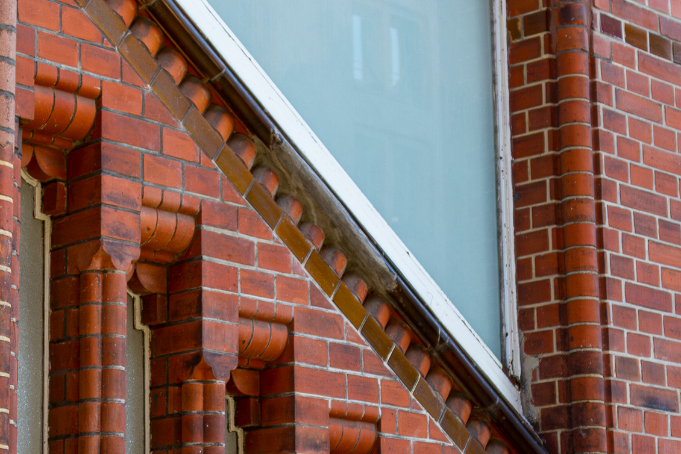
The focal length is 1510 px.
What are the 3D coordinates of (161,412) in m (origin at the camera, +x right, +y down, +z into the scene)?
(-0.54, 0.57, 4.54)

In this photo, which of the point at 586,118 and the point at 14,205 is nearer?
the point at 14,205

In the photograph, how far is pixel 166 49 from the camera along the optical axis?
4.63 meters

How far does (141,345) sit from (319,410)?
62 centimetres

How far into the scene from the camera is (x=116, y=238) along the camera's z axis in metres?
4.32

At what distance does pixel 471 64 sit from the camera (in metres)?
6.14

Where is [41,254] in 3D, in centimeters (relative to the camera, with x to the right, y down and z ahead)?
(-88, 8, 438)

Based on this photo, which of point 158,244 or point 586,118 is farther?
point 586,118

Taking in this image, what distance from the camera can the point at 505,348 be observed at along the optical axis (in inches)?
232

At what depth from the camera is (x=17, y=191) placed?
12.8ft

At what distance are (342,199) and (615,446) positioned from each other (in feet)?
4.53

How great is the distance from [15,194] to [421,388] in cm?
185

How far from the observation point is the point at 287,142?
4955 millimetres

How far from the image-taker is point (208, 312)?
4.53 metres

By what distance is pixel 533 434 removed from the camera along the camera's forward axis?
18.0 feet

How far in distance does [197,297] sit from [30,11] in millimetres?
983

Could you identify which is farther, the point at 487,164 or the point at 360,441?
the point at 487,164

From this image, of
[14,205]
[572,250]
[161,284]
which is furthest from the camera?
[572,250]

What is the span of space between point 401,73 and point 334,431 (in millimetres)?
1578

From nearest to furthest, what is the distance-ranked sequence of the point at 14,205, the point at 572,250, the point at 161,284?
the point at 14,205 → the point at 161,284 → the point at 572,250

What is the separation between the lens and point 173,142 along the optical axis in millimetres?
4574

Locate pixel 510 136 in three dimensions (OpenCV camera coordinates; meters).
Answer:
(0.67, -0.36, 6.08)

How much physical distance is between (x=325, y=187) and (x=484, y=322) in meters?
1.18
